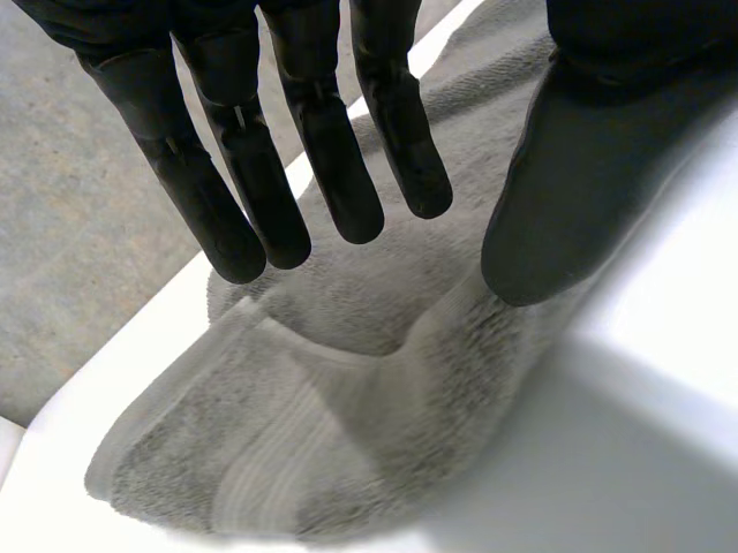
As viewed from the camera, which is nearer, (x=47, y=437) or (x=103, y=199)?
(x=47, y=437)

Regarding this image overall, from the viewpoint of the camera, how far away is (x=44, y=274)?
568mm

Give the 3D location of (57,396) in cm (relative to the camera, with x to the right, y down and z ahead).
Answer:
(-41.2, 15.4, 59.0)

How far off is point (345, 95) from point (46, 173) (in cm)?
40.4

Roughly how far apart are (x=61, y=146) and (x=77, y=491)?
402 mm

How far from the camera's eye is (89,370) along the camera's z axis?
576mm

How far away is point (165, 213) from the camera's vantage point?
1.998 feet

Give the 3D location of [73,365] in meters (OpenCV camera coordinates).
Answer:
(-0.403, 0.116, 0.609)

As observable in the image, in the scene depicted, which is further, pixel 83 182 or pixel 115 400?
pixel 83 182

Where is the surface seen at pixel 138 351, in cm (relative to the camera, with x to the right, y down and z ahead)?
(-25.4, 7.9, 49.5)

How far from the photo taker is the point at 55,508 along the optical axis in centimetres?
35.6

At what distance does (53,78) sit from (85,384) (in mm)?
362

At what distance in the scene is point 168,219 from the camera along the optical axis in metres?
0.613

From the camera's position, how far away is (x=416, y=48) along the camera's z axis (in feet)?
2.185

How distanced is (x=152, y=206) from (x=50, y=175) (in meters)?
0.117

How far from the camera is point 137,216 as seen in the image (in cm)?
59.5

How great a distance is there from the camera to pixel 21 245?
0.549 meters

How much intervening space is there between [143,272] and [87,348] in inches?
5.03

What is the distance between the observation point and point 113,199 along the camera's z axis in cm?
57.9

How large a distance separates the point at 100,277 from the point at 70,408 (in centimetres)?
17.3
